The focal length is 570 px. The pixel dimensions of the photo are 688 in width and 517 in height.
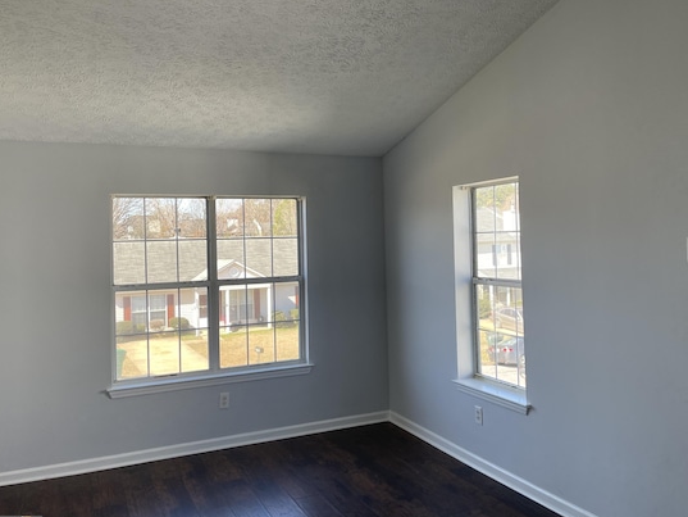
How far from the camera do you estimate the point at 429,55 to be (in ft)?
11.3

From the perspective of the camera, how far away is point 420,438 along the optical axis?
4.51 m

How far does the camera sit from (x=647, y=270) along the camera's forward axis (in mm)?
2654

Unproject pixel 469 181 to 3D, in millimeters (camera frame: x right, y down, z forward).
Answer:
(850, -521, 3833)

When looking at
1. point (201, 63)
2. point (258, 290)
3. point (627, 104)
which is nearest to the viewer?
point (627, 104)

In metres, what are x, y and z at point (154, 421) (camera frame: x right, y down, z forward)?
(-1.38, 1.18, 4.24)

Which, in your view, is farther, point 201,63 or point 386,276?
point 386,276

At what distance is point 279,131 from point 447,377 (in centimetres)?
219

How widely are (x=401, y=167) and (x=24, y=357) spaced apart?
306 centimetres

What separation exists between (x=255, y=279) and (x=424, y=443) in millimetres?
1834

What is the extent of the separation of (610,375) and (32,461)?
3652 mm

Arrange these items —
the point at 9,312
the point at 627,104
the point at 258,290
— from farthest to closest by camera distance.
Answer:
the point at 258,290
the point at 9,312
the point at 627,104

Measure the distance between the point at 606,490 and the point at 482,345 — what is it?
1.30m

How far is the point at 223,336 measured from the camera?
4.54 meters

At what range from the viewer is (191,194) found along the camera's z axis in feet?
14.3

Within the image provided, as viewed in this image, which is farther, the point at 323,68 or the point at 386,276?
the point at 386,276

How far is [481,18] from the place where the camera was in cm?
312

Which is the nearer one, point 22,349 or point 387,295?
point 22,349

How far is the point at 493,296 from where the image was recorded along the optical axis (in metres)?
3.87

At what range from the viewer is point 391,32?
3.16m

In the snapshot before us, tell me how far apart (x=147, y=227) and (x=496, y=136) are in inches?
102

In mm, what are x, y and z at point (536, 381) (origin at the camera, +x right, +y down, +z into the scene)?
(1127, 720, 3350)

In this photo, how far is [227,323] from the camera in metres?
4.55
